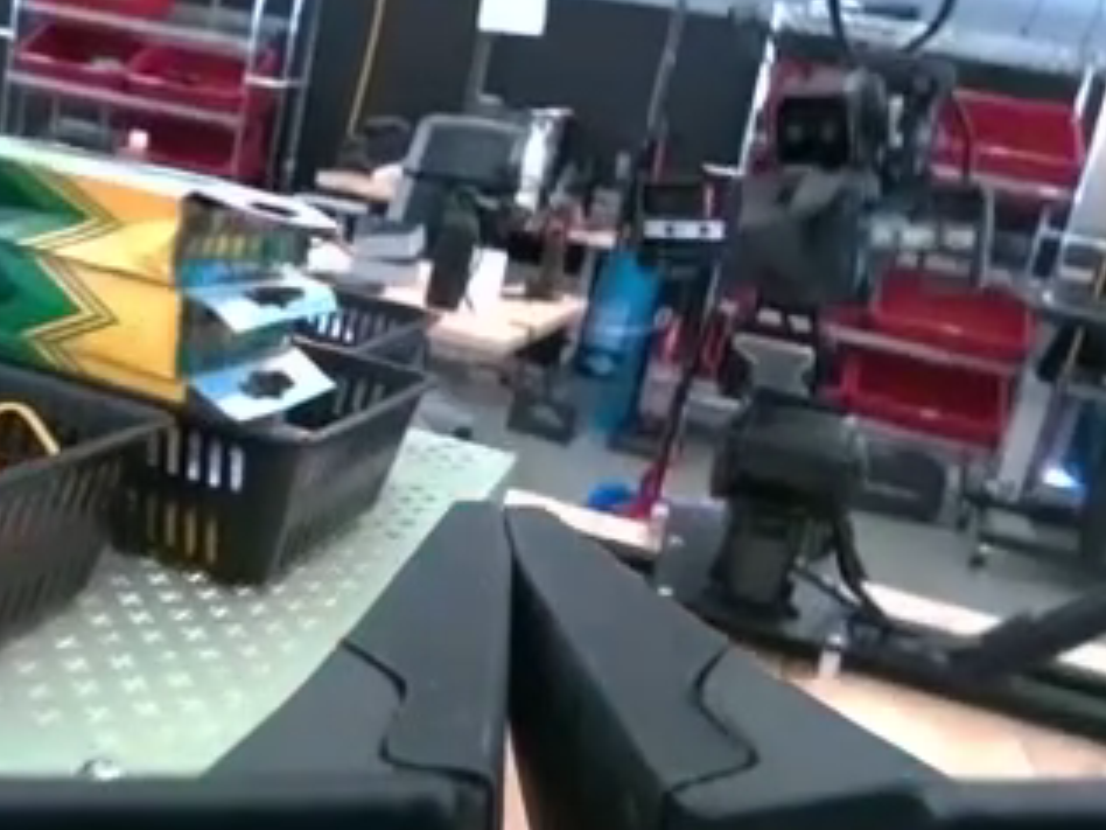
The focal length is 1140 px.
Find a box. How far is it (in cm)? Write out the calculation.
Location: (131, 218)
Edge pixels: (109, 272), (132, 163)
Span in pixels = √((132 − 109)² + (272 − 163)²) = 111 px
Physical span ≈ 3.4 cm
Depth = focal length × physical span / span in pixels = 1140 × 3.4 / 111 = 34.9 cm
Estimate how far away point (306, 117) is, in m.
4.561
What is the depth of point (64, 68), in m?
4.599
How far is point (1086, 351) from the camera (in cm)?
380.8
